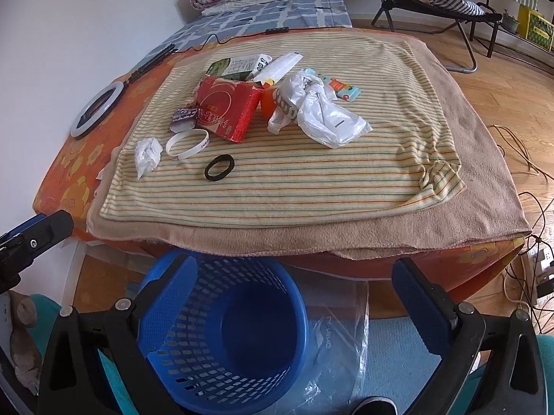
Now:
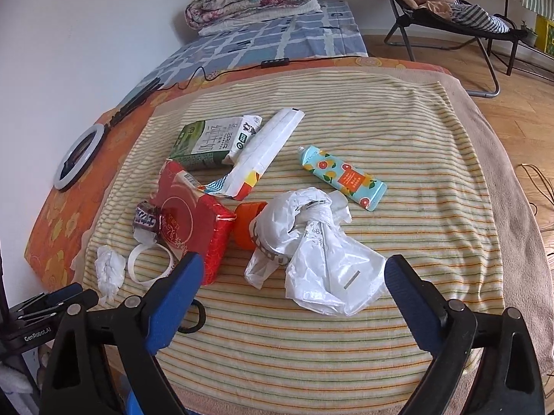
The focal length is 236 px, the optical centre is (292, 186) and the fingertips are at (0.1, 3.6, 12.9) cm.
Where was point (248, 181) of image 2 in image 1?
[268, 82]
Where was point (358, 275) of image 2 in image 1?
[343, 122]
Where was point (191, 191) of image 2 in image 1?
[230, 83]
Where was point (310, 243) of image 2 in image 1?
[311, 100]
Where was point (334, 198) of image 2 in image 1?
[325, 86]
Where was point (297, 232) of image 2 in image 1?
[304, 92]
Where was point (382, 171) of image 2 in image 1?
[357, 83]
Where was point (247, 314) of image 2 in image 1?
[267, 157]
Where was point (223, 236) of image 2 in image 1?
[254, 100]
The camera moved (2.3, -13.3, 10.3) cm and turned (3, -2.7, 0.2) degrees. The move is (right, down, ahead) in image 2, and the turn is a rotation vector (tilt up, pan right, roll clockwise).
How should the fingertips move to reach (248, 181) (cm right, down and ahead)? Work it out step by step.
In image 1: (268, 82)
Lens distortion: too large to triangulate
Estimated depth ≈ 23.3 cm
Right of the camera = (x − centre x) × depth / focal length = (248 − 292) × 23.3 / 236 = -4.3 cm
Down from the camera = (y − centre y) × depth / focal length = (181 − 186) × 23.3 / 236 = -0.5 cm
From the fingertips = (right, down, depth) − fingertips = (-4.3, -0.5, 23.3) − (0.1, 3.6, 12.9) = (-4.4, -4.1, 10.4) cm
Between the fingers? no
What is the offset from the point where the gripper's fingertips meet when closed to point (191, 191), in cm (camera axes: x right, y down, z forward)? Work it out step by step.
In image 1: (230, 83)
Lens distortion: too large to triangulate
Estimated depth ≈ 21.0 cm
Right of the camera ≈ -9.6 cm
Down from the camera ≈ 0.4 cm
From the fingertips = (right, down, depth) − fingertips = (-9.6, 0.4, 21.0) − (0.1, 3.6, 12.9) = (-9.7, -3.2, 8.1) cm
Between the fingers? no
